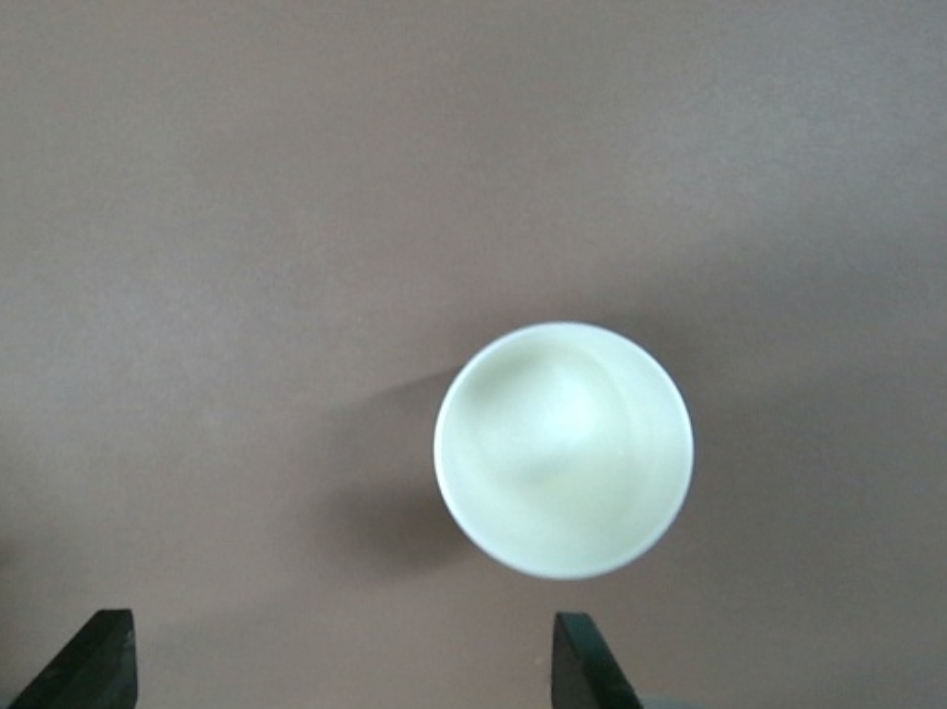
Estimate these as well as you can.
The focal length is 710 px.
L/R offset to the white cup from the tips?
right by 8.0 cm
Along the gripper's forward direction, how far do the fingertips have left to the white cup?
12.5 cm
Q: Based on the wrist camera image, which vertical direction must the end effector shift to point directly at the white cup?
up
